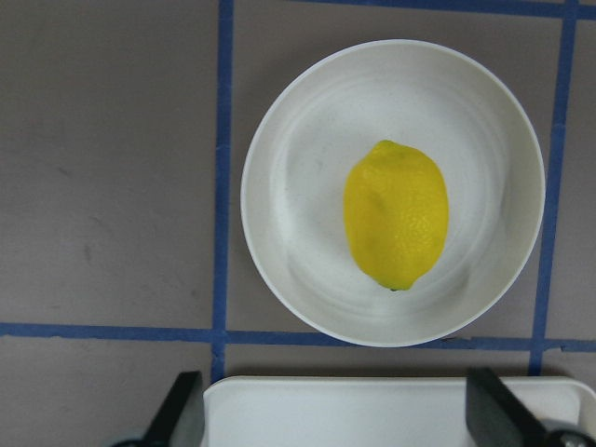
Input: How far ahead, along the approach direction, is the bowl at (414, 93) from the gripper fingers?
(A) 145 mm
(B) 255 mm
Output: (A) 145 mm
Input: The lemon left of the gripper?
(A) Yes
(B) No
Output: (B) No
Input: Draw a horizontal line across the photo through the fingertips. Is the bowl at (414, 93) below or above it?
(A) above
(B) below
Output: (A) above
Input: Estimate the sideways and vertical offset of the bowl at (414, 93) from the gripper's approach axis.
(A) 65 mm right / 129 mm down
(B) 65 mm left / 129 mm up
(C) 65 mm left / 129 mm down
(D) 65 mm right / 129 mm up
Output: (D) 65 mm right / 129 mm up
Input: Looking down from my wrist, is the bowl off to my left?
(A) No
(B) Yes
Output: (A) No
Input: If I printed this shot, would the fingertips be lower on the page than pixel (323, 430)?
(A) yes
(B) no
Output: (B) no
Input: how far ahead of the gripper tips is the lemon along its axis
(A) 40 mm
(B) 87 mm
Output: (B) 87 mm
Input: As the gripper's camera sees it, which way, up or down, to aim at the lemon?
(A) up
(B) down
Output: (A) up
